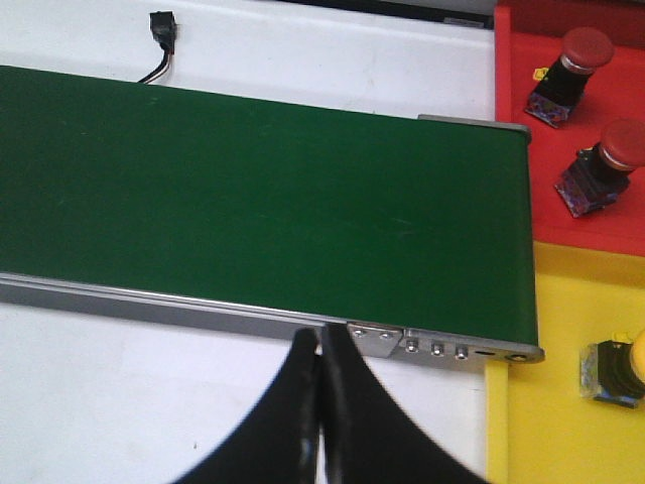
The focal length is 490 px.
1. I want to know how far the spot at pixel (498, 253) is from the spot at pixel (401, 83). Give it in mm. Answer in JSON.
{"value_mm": 209}
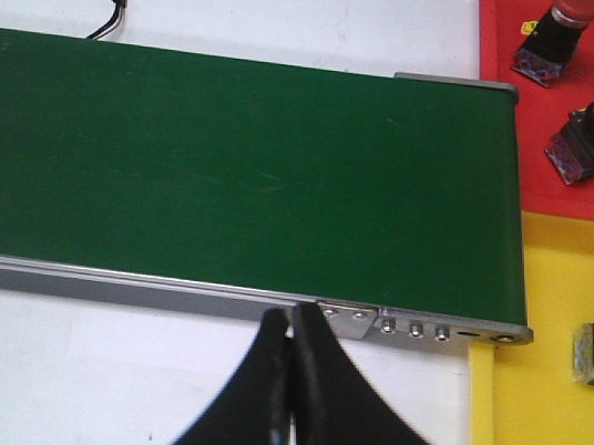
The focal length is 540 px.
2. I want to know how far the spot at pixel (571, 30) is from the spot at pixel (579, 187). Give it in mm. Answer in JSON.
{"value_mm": 109}
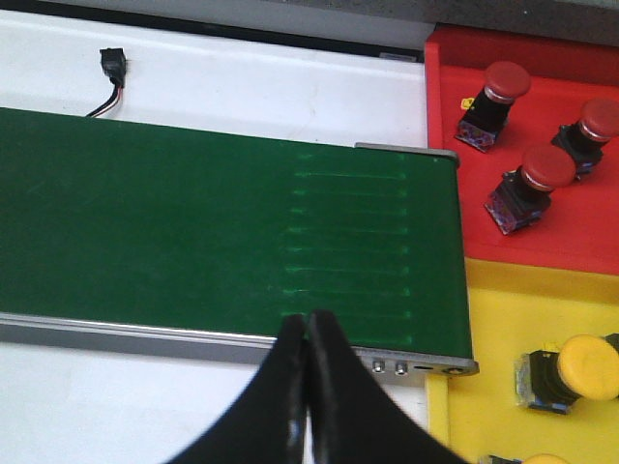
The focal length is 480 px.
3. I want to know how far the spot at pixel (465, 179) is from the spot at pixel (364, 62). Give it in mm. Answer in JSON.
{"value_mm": 167}
